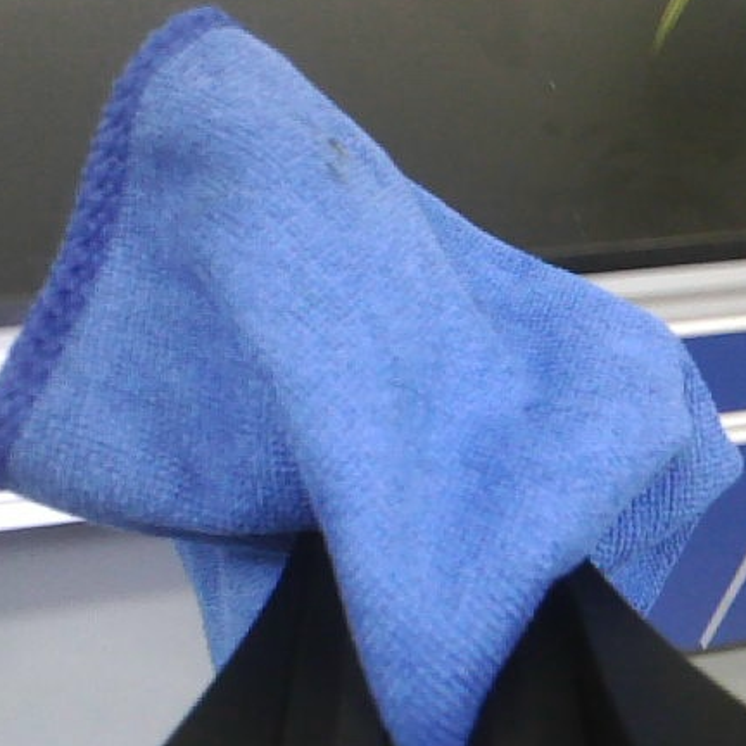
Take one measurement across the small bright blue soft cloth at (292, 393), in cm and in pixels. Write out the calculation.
Real size ≈ 7.4 cm
Edges: (65, 234), (556, 578)
Apparent size = √((556 − 65)² + (578 − 234)²) = 600 px
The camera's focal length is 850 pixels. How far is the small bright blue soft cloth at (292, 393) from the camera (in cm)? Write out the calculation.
Distance from the camera = focal length × real size ÷ apparent size = 850 × 7.4 ÷ 600 = 10.5 cm
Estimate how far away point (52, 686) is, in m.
1.155
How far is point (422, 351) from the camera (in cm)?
10.9
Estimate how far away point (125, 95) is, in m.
0.110
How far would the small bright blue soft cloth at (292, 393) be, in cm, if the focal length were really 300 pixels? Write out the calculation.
Distance from the camera = focal length × real size ÷ apparent size = 300 × 7.4 ÷ 600 = 3.7 cm
